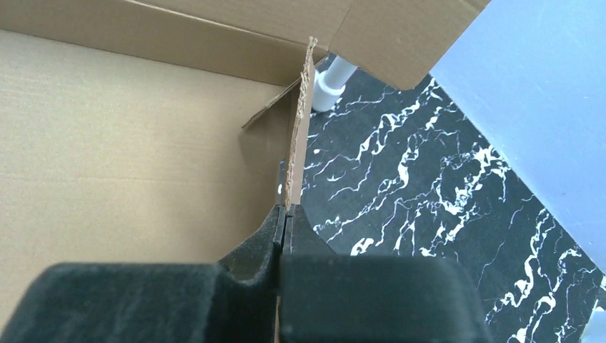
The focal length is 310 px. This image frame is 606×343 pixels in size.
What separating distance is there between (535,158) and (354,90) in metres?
0.291

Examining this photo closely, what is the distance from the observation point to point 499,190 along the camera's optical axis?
45.4 centimetres

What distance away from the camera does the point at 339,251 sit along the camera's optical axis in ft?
1.120

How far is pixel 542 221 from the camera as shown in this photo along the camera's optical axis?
0.461 metres

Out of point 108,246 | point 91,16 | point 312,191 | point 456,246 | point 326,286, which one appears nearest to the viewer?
point 326,286

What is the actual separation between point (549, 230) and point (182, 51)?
0.543 metres

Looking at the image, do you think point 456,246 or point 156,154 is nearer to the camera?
point 156,154

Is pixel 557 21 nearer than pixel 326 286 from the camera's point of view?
No

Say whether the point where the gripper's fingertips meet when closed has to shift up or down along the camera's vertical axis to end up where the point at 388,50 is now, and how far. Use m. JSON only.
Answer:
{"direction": "up", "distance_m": 0.090}

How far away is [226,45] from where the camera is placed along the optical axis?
197 mm

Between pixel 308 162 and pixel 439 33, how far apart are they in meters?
0.219

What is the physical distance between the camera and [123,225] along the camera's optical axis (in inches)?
8.19

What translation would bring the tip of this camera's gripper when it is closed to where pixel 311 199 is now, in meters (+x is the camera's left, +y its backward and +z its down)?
(-0.016, -0.202, 0.011)

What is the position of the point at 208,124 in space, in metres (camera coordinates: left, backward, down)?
(0.070, -0.227, -0.037)

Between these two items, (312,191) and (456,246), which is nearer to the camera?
(312,191)

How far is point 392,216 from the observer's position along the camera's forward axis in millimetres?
379

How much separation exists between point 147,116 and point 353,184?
239 millimetres

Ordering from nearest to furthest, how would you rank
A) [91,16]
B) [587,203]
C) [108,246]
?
[91,16] → [108,246] → [587,203]

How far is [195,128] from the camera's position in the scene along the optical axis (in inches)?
8.83

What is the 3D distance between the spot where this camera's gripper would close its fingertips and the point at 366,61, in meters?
0.104

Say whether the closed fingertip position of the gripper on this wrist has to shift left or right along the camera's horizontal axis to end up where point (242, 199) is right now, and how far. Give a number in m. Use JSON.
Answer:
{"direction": "left", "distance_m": 0.037}

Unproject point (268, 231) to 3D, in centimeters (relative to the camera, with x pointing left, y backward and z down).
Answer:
(1.2, -10.3, 1.9)

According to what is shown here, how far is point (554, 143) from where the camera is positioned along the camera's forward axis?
427 millimetres

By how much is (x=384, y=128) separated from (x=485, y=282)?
0.236 meters

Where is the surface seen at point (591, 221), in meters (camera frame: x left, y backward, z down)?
(-0.415, -0.442, 0.067)

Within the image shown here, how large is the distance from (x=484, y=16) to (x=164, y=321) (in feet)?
1.658

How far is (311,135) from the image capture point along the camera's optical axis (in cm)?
37.9
